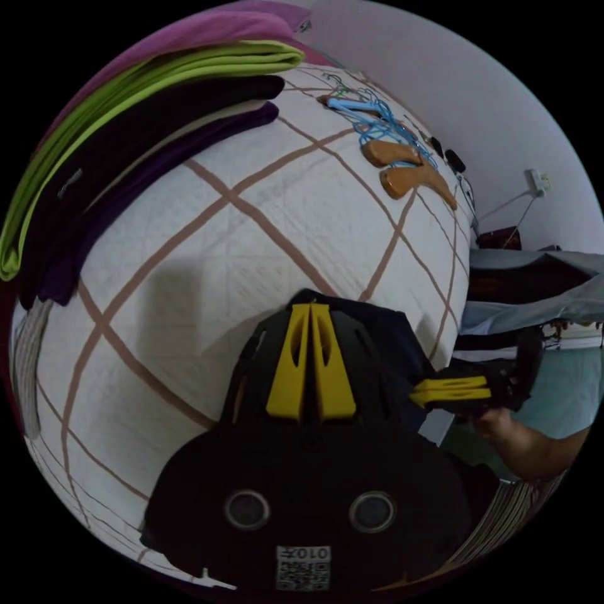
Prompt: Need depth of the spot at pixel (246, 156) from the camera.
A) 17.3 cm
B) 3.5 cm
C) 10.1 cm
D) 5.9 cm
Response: A

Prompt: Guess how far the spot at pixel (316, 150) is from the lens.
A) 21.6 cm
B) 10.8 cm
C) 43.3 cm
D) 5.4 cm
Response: A

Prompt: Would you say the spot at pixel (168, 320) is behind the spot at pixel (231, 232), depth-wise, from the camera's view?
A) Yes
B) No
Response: B

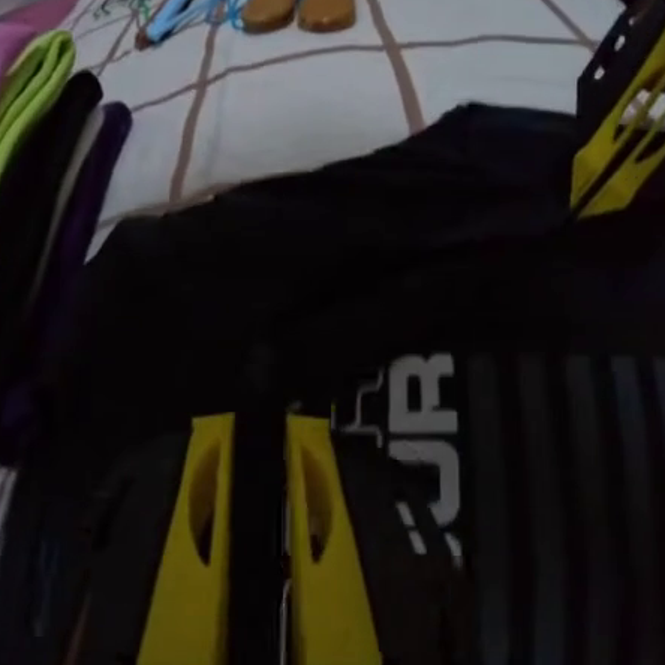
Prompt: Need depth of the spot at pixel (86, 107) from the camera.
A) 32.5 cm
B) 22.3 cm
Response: A

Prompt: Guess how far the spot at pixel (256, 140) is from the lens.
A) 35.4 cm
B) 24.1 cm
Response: A

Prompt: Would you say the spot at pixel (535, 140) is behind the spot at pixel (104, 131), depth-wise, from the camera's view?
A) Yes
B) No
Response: B

